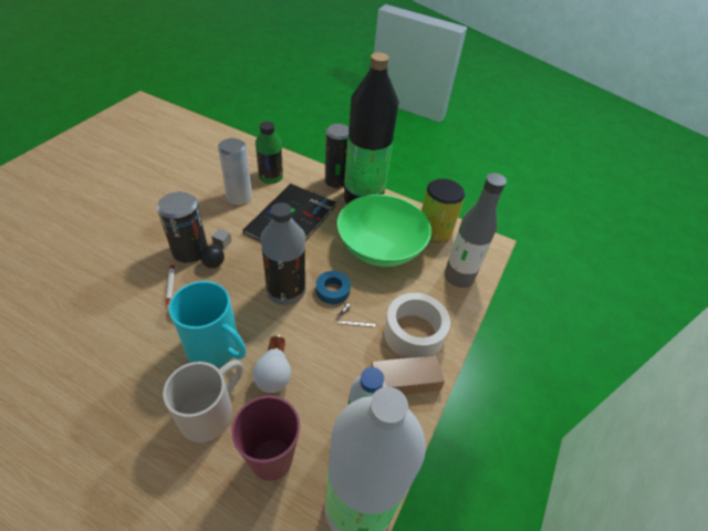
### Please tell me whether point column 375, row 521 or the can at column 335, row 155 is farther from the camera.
the can at column 335, row 155

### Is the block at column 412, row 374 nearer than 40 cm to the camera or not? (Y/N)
N

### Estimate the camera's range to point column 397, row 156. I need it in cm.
Close to 220.4 cm.

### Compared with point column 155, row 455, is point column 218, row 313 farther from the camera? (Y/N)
Y

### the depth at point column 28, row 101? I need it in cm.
Approximately 228.3 cm.

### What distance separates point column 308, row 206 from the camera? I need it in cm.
Around 95.9 cm.

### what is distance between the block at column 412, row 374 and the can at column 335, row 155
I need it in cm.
It comes to 48.4 cm.

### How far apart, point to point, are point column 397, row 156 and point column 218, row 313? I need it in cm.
I'd say 164.0 cm.

